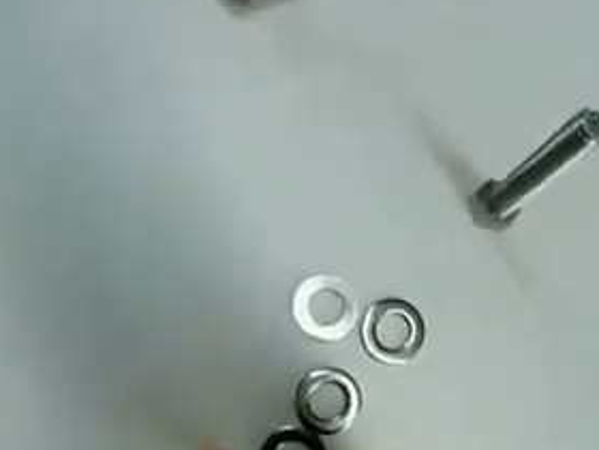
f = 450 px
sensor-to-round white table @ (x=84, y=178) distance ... 142 millimetres
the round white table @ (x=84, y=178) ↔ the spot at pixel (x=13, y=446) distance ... 95 millimetres
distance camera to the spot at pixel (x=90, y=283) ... 131 millimetres
